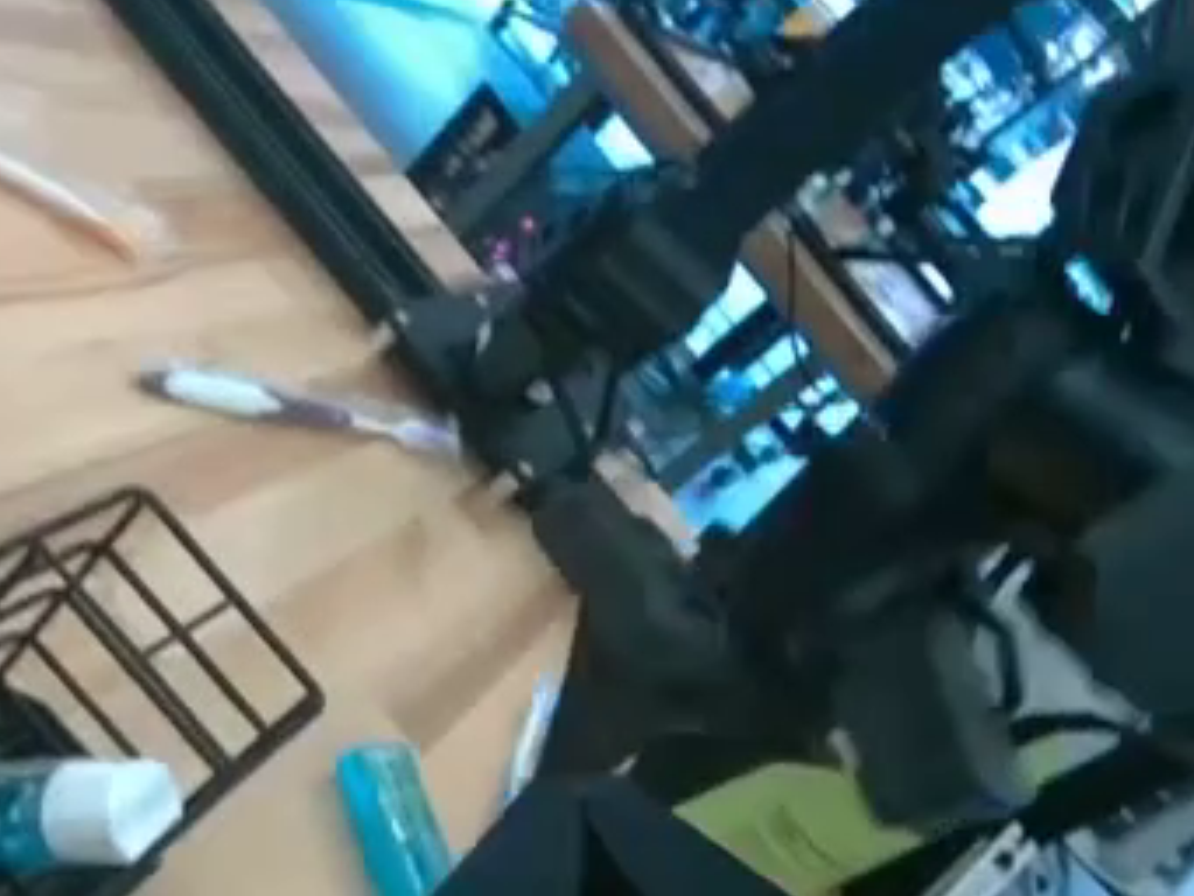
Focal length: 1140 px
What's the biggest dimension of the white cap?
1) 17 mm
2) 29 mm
2)

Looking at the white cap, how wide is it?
21 mm

